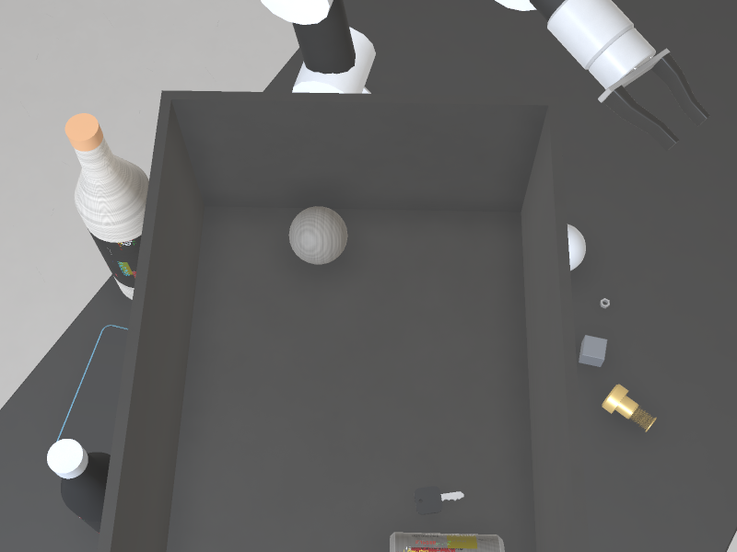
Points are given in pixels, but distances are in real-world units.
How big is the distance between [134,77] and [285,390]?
1.188 m

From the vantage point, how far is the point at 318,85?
1.126m

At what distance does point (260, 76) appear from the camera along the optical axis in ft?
6.865

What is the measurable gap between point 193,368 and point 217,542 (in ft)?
0.638

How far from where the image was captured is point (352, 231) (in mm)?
1196

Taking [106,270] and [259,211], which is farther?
[106,270]

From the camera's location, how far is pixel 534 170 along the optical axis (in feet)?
3.599

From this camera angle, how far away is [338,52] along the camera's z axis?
110.2 cm

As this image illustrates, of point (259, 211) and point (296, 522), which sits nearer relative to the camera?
point (296, 522)

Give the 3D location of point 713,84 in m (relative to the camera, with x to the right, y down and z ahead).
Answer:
(0.439, -0.245, 1.287)

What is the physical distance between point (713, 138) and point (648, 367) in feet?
1.062

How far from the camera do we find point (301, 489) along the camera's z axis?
3.486 feet

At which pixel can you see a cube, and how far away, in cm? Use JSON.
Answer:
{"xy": [592, 350], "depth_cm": 110.4}

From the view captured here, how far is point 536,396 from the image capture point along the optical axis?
3.450 ft

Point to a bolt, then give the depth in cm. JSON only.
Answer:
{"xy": [626, 407], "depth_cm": 107.6}

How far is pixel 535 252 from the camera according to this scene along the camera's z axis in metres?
1.078

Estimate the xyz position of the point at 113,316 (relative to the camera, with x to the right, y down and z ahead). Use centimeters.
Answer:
(-29.1, 4.6, 115.5)

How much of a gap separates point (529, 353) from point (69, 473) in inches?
20.08

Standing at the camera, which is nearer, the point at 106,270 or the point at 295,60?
the point at 295,60
